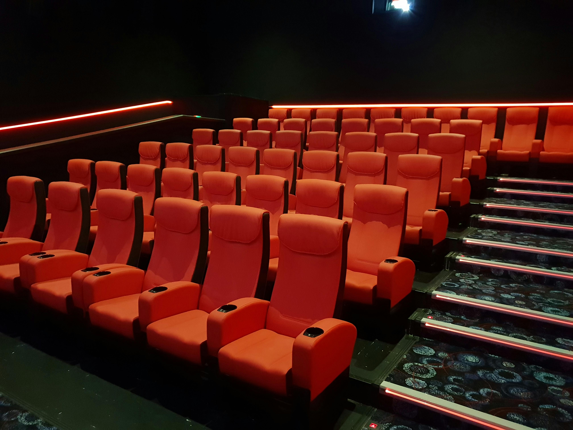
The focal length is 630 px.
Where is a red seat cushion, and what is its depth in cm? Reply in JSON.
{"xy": [259, 360], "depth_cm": 380.8}
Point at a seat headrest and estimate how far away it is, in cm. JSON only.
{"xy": [310, 233], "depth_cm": 427.6}
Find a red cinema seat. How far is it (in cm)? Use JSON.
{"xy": [291, 317], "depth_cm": 428.5}
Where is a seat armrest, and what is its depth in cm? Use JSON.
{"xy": [322, 354], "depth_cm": 367.3}
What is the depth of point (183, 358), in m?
4.14
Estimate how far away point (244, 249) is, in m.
4.60
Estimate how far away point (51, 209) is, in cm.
607.0
